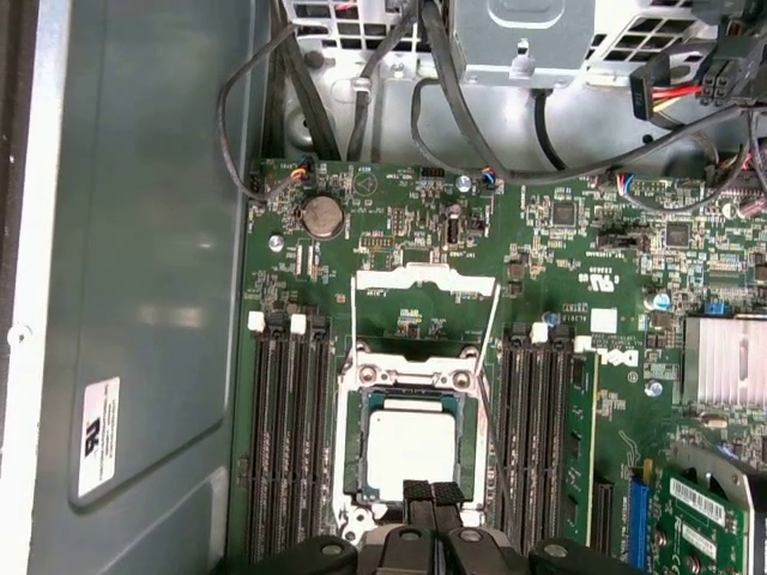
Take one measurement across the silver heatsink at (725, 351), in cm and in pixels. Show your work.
Real span ≈ 4.1 cm
Edge pixels: (725, 319), (725, 404)
Span in the image = 404 − 319 = 85 px
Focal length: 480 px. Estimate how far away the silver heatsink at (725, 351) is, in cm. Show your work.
Distance = focal length × real span ÷ span in the image = 480 × 4.1 ÷ 85 = 23.2 cm
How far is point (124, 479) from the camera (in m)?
0.147
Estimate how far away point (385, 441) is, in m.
0.231
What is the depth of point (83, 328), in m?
0.124
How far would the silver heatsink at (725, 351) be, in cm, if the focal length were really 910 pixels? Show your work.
Distance = focal length × real span ÷ span in the image = 910 × 4.1 ÷ 85 = 43.9 cm
